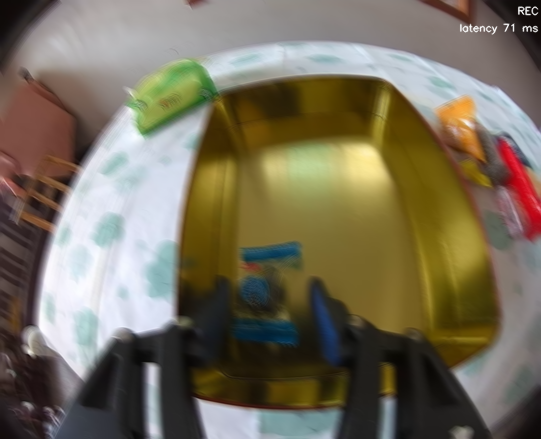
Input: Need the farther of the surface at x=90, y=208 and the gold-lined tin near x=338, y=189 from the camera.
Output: surface at x=90, y=208
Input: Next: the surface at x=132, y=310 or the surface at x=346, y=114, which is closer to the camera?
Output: surface at x=132, y=310
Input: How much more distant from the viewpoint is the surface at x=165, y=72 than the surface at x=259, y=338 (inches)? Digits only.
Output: 4
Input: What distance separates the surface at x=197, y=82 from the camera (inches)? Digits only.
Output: 9
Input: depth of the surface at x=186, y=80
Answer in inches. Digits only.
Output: 9
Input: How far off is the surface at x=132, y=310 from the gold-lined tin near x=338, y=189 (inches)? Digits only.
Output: 8
